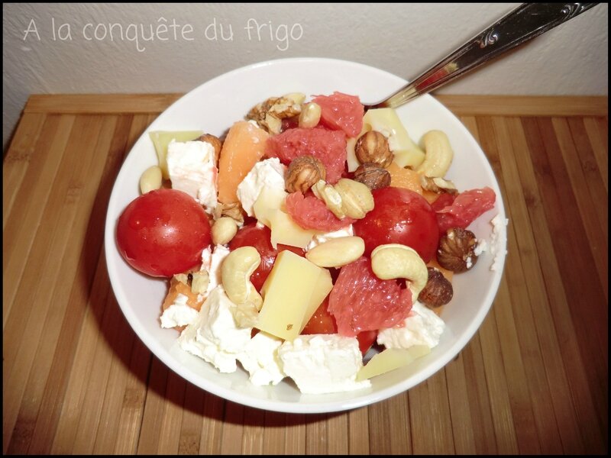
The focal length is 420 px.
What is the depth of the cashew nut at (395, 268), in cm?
16.0
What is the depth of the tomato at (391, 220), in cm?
15.1
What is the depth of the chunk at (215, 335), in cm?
15.4
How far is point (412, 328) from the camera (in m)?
0.154
